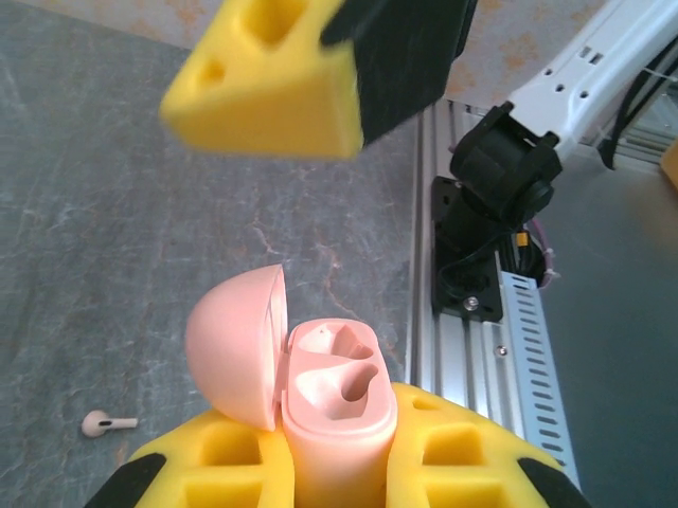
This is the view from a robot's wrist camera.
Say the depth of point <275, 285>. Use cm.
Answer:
8.4 centimeters.
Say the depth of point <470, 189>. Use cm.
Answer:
38.4 centimeters.
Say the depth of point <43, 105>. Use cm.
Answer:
47.1 centimeters.
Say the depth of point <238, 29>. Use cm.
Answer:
7.3 centimeters.
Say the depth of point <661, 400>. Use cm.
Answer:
38.8 centimeters.
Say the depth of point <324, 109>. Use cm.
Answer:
7.5 centimeters.
